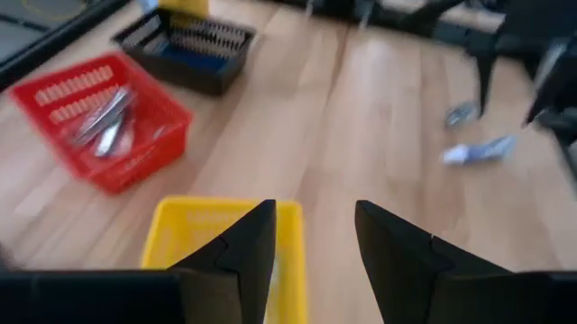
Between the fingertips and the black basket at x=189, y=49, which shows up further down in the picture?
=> In the picture, the fingertips appear further down.
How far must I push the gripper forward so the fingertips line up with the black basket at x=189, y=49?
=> About 37.6 cm along the axis.
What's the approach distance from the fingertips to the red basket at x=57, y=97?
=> 22.2 cm more.
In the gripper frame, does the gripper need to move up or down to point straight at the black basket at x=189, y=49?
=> The gripper should go up.
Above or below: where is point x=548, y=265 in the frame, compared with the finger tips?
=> In the frame, point x=548, y=265 is below the finger tips.
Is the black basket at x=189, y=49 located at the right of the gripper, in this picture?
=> nope
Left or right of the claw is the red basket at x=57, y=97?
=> I'm going with left.
